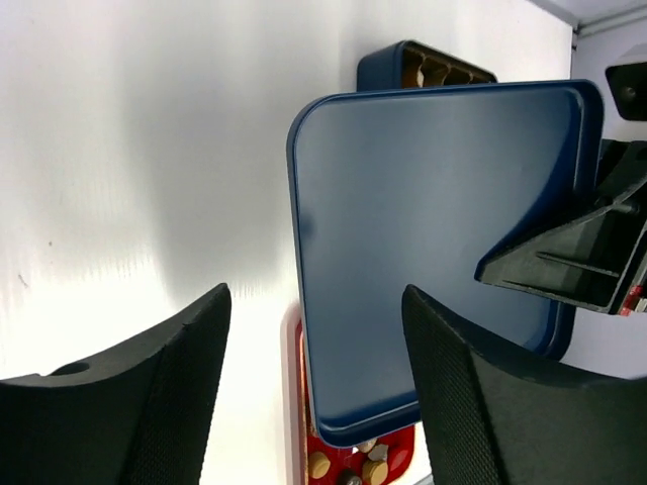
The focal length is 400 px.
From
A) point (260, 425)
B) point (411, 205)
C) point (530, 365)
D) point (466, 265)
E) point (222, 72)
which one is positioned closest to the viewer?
point (530, 365)

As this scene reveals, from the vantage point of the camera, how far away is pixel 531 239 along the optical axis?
0.768 ft

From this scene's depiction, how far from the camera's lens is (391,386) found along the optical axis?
0.771ft

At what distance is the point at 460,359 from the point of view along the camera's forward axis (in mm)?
87

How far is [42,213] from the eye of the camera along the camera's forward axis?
10.41 inches

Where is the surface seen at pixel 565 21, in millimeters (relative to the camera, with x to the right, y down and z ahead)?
(443, -410, 721)

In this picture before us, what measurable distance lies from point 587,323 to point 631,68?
0.749 metres

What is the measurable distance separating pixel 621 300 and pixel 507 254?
71 mm

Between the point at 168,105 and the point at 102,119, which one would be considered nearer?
the point at 102,119

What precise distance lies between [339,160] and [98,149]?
198mm

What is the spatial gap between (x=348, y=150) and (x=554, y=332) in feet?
0.694

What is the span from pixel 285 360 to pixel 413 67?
32.7 cm

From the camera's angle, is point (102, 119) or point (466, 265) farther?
point (102, 119)

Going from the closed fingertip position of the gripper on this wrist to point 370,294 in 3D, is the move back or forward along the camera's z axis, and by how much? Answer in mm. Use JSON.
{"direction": "forward", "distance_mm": 64}

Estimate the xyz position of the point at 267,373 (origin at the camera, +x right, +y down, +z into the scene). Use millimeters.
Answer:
(-55, 124, 383)

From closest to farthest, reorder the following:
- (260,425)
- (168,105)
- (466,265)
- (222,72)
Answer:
(466,265) < (168,105) < (222,72) < (260,425)

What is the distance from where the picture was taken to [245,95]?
0.347 m

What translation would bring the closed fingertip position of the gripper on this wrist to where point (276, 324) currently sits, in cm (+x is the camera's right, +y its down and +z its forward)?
(-4.3, 5.9, 23.6)

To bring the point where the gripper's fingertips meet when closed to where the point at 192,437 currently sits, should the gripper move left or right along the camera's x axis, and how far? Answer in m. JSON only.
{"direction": "left", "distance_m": 0.031}

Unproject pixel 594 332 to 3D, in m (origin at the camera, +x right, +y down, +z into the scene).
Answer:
(0.565, 0.184, 0.819)

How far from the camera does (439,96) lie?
19.4 cm

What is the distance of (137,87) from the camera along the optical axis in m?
0.295

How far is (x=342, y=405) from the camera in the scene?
0.725 feet

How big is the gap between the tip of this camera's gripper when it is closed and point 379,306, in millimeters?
78

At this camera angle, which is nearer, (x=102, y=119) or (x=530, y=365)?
(x=530, y=365)

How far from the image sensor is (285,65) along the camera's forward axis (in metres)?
0.370

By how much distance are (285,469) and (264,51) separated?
40.9 centimetres
